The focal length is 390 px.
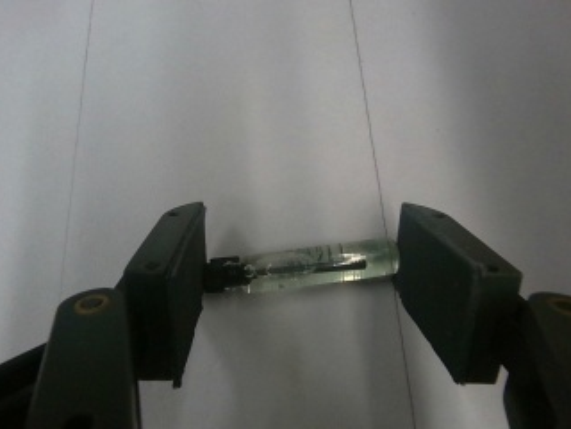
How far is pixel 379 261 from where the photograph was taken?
0.10 m

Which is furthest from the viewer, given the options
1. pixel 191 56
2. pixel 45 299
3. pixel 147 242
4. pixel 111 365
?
pixel 191 56

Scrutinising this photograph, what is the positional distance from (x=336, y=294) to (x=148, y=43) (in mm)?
103

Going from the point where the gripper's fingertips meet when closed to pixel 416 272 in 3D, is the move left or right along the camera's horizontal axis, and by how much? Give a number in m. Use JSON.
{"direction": "right", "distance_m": 0.025}

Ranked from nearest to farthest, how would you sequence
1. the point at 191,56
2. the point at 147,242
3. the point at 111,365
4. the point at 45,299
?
1. the point at 111,365
2. the point at 147,242
3. the point at 45,299
4. the point at 191,56

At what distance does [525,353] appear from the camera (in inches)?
2.56

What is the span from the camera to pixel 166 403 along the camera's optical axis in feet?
0.33

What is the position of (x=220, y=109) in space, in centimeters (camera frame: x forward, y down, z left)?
(12.4, -3.4, 2.1)

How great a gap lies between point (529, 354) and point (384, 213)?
59 millimetres

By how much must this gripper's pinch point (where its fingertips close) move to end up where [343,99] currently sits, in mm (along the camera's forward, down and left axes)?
(14, -44, -15)

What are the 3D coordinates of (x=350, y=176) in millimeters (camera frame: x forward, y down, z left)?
(120, -12, -20)

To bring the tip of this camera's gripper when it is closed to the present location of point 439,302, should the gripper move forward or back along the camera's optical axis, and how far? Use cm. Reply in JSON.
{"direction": "back", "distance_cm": 3.4}

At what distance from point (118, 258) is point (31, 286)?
0.03m

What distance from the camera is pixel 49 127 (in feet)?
0.39

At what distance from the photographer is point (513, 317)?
6.9cm

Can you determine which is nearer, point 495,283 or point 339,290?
point 495,283

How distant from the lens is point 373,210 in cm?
11.7

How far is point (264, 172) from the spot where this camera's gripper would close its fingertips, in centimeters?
2.3

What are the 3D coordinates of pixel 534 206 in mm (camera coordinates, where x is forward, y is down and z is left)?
(119, -2, -74)

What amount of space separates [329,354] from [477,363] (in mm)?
42

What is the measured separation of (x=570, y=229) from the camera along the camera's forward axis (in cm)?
11.7

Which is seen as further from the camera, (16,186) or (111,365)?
(16,186)

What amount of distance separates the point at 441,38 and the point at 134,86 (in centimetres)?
10.5

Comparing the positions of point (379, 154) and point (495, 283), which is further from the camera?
point (379, 154)

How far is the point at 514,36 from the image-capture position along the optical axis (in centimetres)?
13.7

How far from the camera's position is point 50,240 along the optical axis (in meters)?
0.11

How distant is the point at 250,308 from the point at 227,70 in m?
0.08
